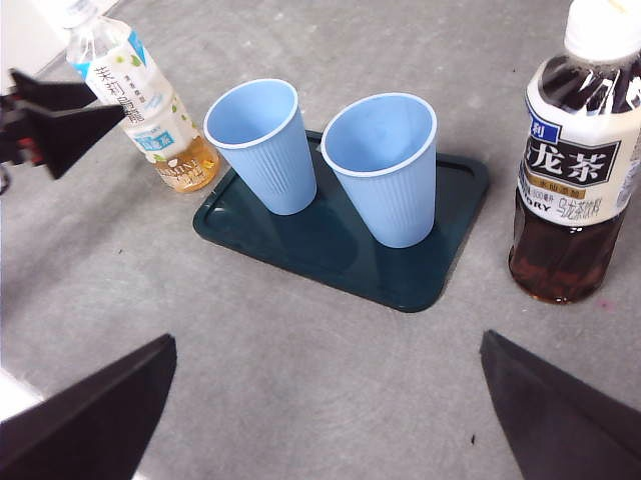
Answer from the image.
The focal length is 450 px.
depth margin the point at (24, 395) over the point at (547, 109) = 0.208m
3D distance between the point at (31, 28) and the point at (374, 431) = 0.894m
the point at (547, 109) / the point at (186, 413) distance = 0.331m
range to the point at (182, 125) = 0.467m
